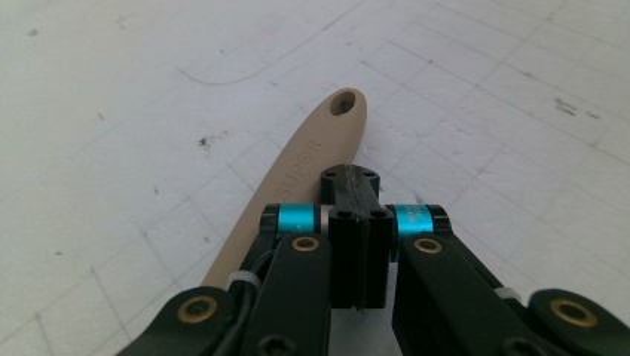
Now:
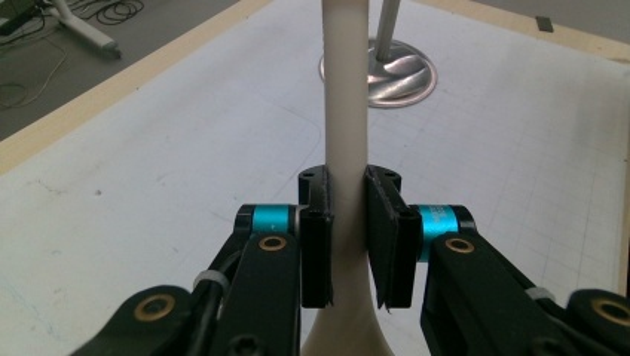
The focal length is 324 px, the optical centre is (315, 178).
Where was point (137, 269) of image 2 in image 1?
[35, 139]
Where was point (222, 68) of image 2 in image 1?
out of view
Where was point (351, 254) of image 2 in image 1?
moved
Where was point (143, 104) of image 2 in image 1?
out of view
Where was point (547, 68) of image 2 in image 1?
out of view
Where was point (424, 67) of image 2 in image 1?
out of view
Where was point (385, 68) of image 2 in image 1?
out of view
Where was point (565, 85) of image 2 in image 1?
out of view
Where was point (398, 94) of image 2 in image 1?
out of view
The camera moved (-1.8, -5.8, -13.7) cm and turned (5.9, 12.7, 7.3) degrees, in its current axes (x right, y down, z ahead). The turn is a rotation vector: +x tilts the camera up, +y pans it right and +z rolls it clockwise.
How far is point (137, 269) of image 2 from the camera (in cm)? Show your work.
Match in image 1: (35, 139)
Lens distortion: small
With the camera's turn undone = (35, 139) rotated by (-5.9, -12.7, -7.3) degrees = (-124, 218)
Disparity in x = -124 − 137 = -261 px
Pixels from centre = -124 − 315 = -439 px
Depth = (focal length × move right − pixels from centre × move ahead) / disparity = (324 × (-1.8) − (-439) × (-13.7)) / (-261) = (-583.2 − 6014.3) / (-261) = -6597.5 / (-261) = 25.3 cm
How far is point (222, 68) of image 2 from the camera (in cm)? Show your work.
Match in image 1: out of view, so can't triangulate
Estimated depth ≈ 40.7 cm
